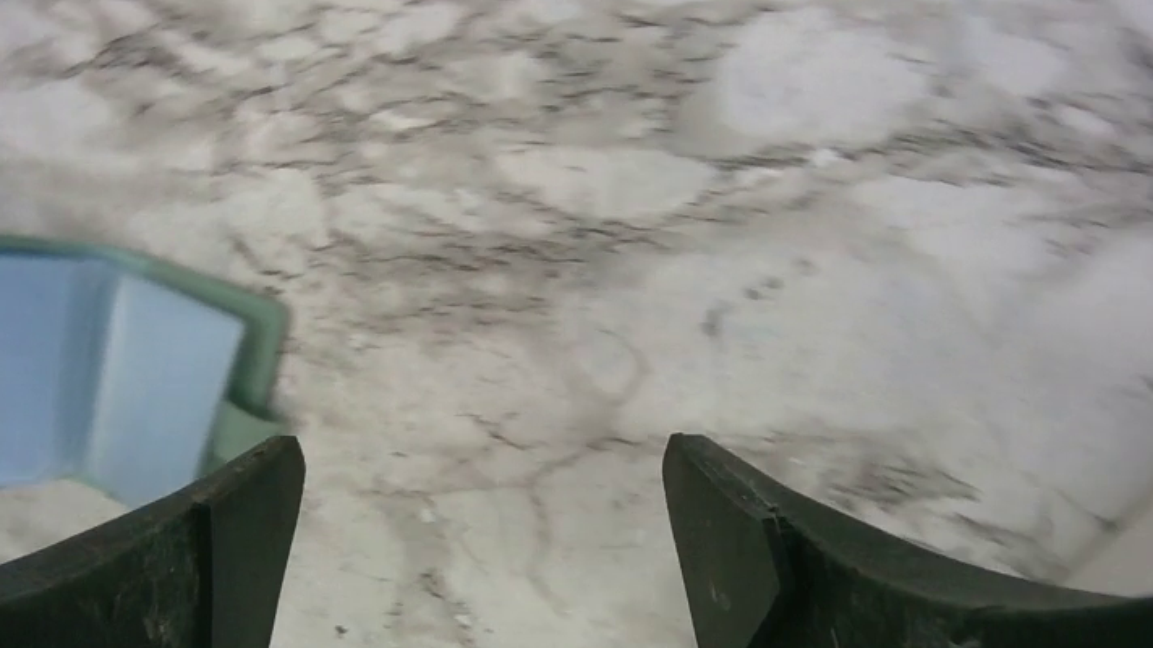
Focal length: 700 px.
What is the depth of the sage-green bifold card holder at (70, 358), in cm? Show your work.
Actual size ≈ 9.6 cm
Opposite edges: (55, 243), (55, 477)
Size in pixels = 477 - 243 = 234 px
Depth = focal length × actual size / size in pixels = 700 × 9.6 / 234 = 28.7 cm
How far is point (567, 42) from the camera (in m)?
0.239
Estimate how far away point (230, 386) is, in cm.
28.0
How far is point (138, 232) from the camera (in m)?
0.275
